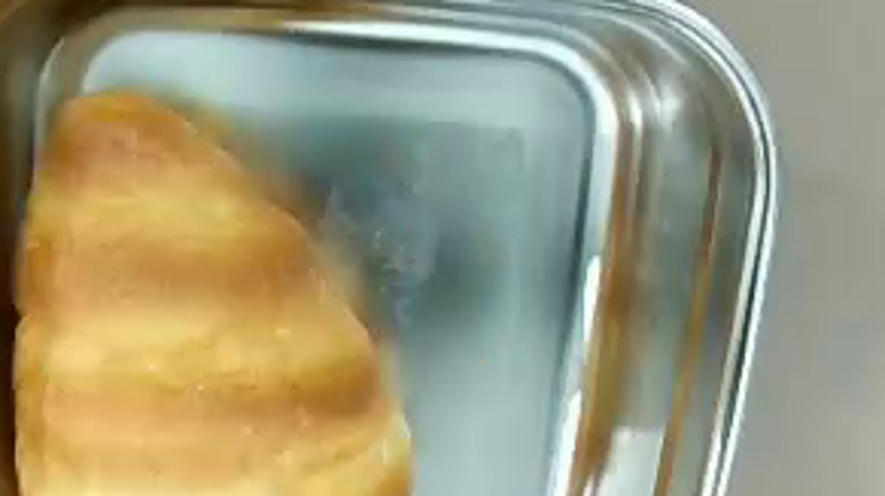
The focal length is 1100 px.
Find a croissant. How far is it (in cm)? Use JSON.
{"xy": [205, 436], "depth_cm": 16.7}
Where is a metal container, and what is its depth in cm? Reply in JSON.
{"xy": [697, 190], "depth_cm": 16.8}
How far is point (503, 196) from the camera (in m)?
0.20
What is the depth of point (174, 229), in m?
0.17
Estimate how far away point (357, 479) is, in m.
0.18
